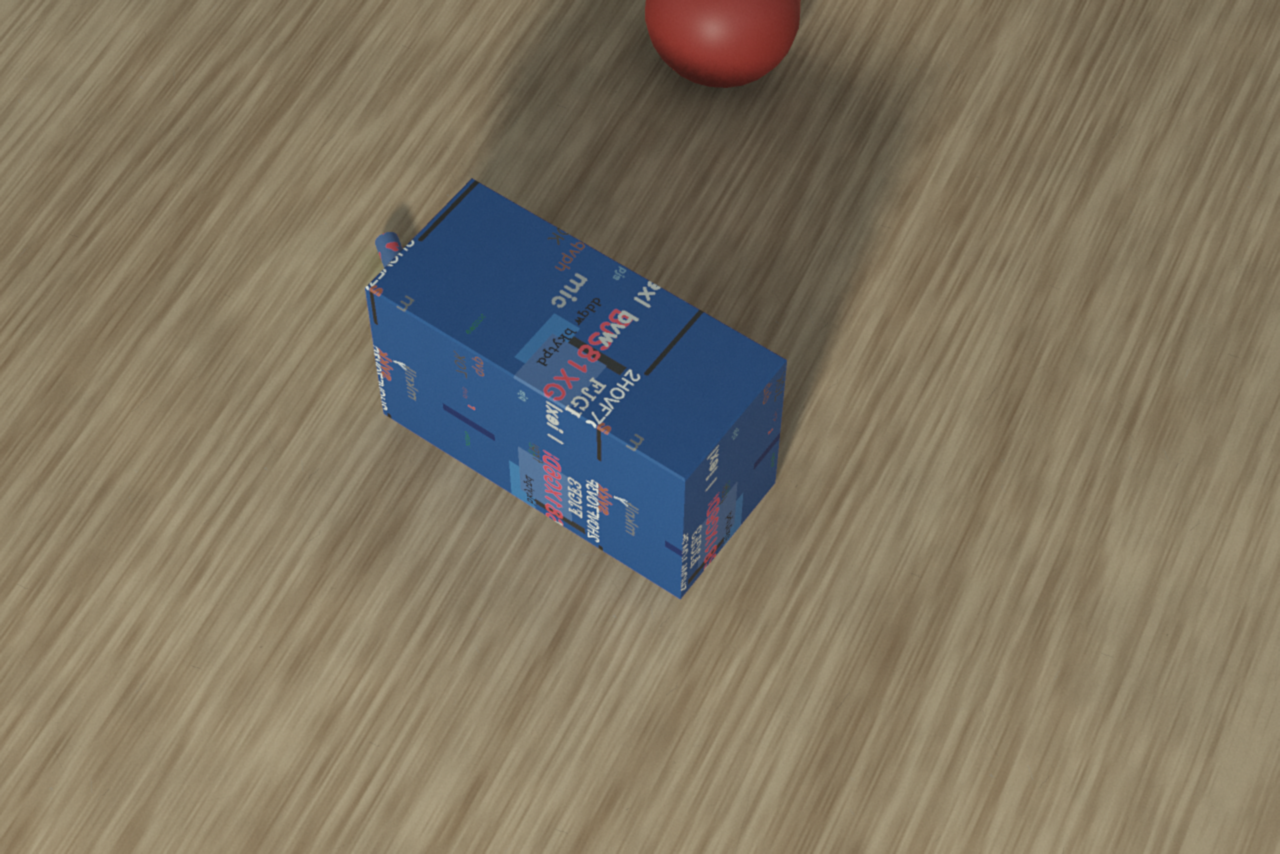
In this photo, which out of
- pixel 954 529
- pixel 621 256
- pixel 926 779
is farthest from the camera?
pixel 621 256

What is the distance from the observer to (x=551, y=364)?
0.914 m

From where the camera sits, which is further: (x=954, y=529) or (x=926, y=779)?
(x=954, y=529)

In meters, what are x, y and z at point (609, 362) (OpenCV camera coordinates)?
(-0.011, -0.024, 0.915)

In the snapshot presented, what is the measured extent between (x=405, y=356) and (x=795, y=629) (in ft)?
0.612

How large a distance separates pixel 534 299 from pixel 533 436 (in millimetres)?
53

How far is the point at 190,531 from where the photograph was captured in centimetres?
97.6

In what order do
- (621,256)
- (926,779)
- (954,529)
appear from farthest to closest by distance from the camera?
1. (621,256)
2. (954,529)
3. (926,779)

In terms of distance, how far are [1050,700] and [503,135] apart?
357mm

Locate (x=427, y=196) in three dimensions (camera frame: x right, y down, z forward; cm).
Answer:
(-9.3, -10.1, 107.1)

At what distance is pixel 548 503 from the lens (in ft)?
3.185

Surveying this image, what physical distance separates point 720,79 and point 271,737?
1.175 feet

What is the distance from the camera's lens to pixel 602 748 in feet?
3.032

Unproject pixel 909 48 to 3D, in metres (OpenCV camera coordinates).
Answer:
(0.124, -0.174, 1.121)

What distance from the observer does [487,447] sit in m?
0.968

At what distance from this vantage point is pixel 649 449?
2.930 feet

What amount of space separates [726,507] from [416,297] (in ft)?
0.475

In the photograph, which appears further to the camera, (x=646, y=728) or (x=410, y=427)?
(x=410, y=427)

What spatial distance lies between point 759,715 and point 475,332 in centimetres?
18.2

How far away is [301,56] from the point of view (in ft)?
3.662

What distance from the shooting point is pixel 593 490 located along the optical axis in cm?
93.8

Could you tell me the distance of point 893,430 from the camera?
100.5 cm
